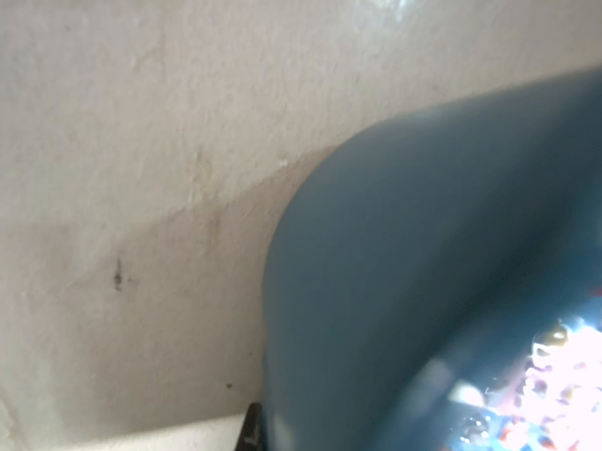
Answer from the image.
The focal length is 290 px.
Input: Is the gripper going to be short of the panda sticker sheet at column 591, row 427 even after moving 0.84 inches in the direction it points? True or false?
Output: False
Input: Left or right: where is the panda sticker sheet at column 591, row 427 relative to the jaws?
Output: right
